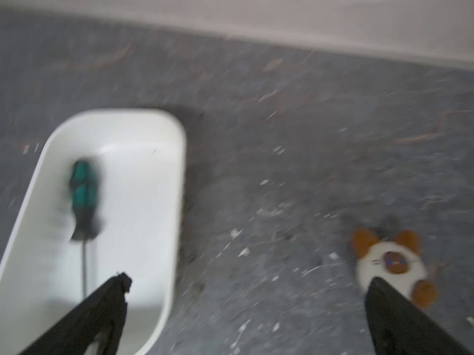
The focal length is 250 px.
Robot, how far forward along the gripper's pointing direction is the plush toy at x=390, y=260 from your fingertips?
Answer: 5.1 inches
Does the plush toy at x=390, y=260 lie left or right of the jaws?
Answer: right
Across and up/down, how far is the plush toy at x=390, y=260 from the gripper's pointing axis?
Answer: right 5.9 inches, down 5.5 inches
